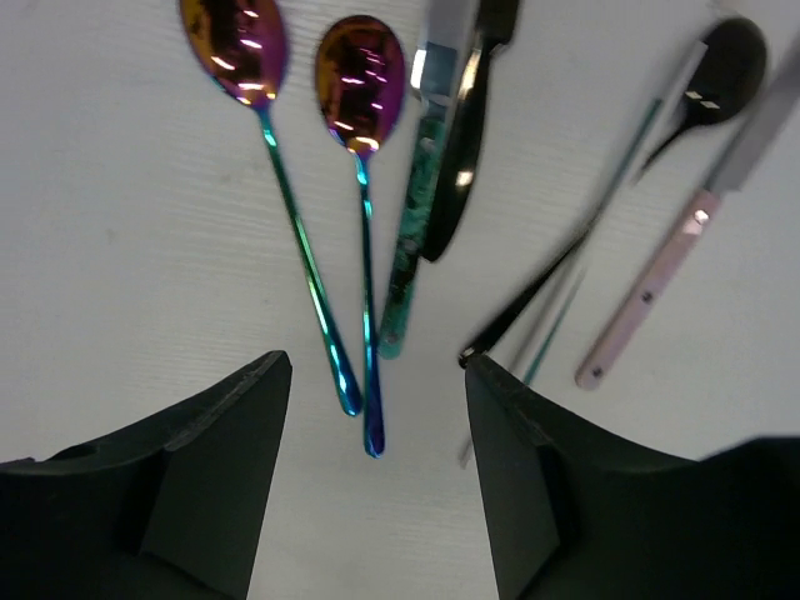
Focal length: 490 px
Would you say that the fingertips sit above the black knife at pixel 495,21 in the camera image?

No.

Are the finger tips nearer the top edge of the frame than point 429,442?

Yes.

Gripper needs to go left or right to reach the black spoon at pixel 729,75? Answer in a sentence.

With respect to the fingers, the black spoon at pixel 729,75 is located on the right.

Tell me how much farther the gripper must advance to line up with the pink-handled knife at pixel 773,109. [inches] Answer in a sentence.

The forward distance from the fingertips along the gripper's axis to the pink-handled knife at pixel 773,109 is 5.4in.

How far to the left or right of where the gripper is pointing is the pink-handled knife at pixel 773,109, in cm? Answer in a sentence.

Measured left/right from the fingertips, the pink-handled knife at pixel 773,109 sits 18.5cm right.

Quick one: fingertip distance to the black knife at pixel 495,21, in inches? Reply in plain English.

Straight-line range from the fingertips to the black knife at pixel 495,21: 6.3in.

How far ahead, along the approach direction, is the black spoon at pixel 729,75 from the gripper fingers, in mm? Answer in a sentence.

The along-axis distance from the fingertips to the black spoon at pixel 729,75 works out to 136mm.

